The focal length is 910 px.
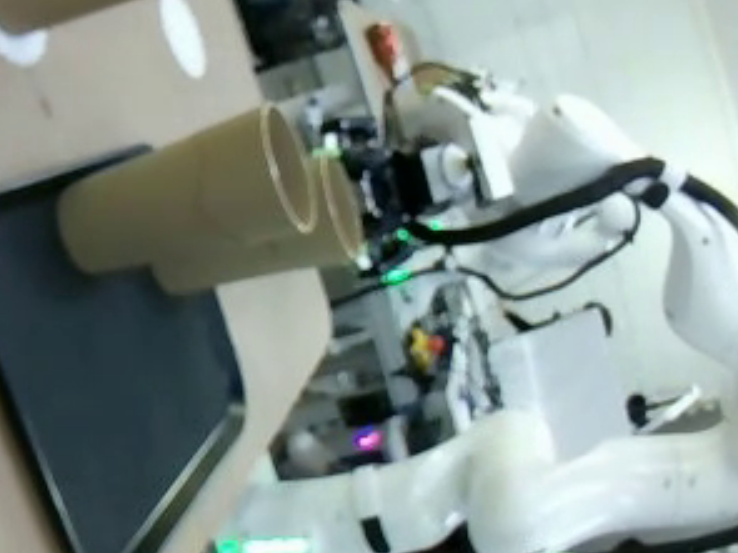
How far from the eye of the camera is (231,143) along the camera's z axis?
54.9cm

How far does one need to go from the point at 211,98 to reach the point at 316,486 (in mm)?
486

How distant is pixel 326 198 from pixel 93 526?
292mm

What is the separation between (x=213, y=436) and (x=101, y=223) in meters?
0.245

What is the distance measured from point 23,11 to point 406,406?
83.21 inches

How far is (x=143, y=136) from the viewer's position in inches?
30.17

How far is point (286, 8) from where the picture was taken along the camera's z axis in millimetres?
3234

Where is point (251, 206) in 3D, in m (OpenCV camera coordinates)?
(-0.071, -0.043, 0.553)

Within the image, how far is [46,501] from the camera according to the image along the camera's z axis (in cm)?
49.5

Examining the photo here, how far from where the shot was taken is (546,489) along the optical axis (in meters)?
0.995

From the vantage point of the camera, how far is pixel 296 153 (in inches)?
24.48

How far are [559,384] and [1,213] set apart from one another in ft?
7.394

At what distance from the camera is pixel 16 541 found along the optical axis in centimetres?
45.8

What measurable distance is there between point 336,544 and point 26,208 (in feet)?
2.180

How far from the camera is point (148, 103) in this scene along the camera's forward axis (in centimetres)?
79.4

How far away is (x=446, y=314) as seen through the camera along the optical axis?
2.884 meters

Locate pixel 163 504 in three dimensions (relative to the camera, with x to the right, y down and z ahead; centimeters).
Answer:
(-14.5, 16.6, 63.4)

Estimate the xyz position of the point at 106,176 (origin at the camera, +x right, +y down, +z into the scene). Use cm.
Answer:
(-17.2, -6.7, 58.3)
